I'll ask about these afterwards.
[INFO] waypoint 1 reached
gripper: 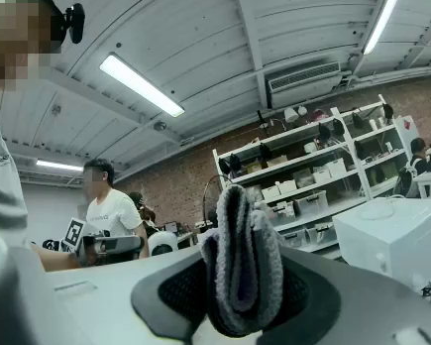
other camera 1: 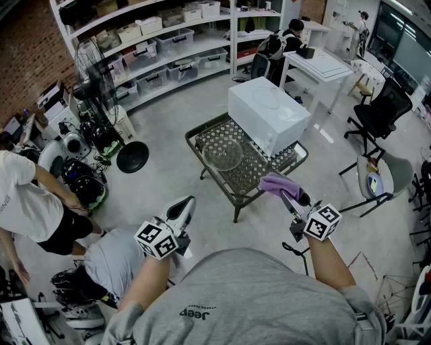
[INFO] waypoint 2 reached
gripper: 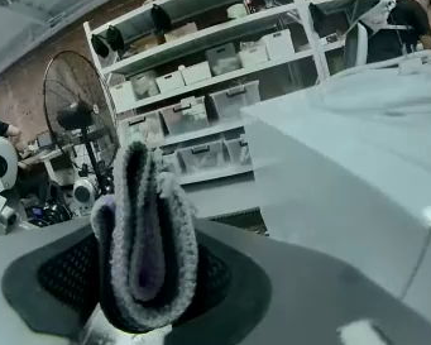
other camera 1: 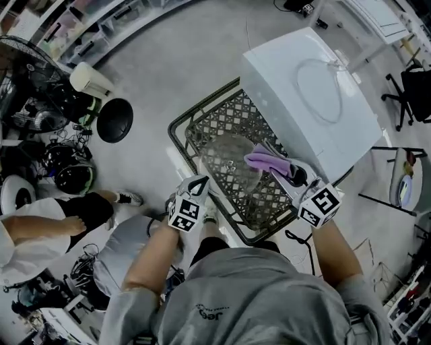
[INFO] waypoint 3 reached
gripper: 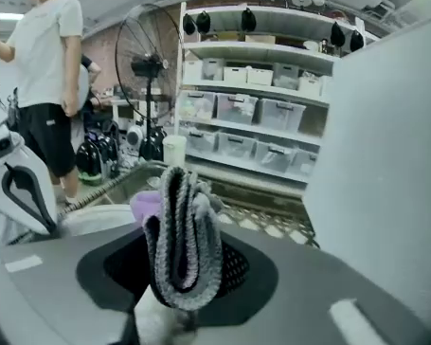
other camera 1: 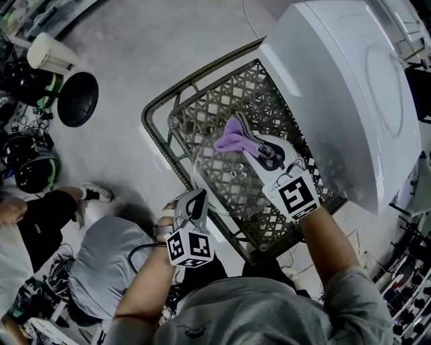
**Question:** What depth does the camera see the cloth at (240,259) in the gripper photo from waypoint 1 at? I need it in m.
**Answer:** 0.07

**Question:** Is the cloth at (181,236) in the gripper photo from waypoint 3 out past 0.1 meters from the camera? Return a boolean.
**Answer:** false

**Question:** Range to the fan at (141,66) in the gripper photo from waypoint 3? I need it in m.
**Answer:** 0.68

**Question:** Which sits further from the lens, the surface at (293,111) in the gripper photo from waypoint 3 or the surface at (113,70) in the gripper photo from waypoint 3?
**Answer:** surface at (113,70) in the gripper photo from waypoint 3

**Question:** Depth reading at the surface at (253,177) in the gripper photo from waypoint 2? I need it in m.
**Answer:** 1.92

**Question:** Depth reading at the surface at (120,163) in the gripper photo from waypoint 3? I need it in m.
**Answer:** 1.41

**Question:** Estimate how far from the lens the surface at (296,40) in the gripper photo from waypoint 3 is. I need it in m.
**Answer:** 1.30

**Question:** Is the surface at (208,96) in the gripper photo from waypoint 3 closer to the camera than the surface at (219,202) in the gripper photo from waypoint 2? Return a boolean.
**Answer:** true

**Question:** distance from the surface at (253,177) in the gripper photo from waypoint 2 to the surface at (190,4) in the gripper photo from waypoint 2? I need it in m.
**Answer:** 1.77

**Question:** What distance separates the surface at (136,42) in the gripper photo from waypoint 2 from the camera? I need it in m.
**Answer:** 1.39

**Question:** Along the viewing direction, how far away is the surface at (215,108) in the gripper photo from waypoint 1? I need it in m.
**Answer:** 2.63

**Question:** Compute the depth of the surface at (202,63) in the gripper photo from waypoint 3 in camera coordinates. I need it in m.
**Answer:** 1.23

